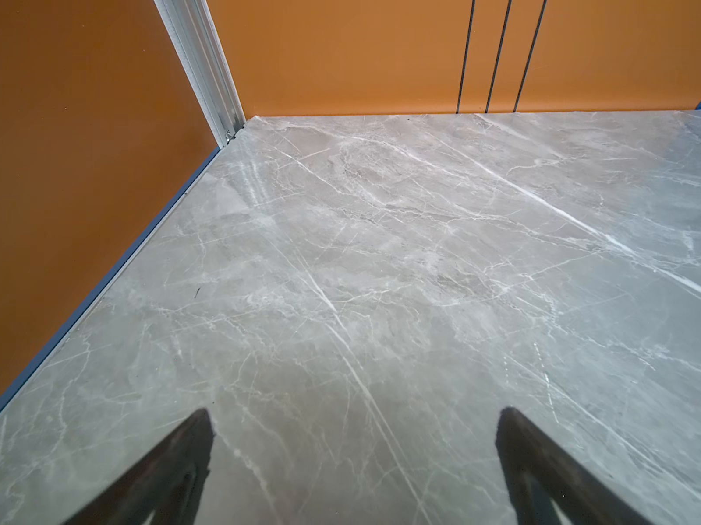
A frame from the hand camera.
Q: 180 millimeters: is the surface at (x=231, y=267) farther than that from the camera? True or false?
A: True.
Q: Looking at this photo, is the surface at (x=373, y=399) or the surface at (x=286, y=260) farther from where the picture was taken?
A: Farther: the surface at (x=286, y=260)
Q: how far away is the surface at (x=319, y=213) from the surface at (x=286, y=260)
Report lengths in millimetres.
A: My estimate is 57 millimeters.
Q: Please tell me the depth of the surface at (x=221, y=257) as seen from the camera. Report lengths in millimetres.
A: 251 millimeters from the camera.
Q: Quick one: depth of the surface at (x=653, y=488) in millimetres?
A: 128 millimeters, roughly.
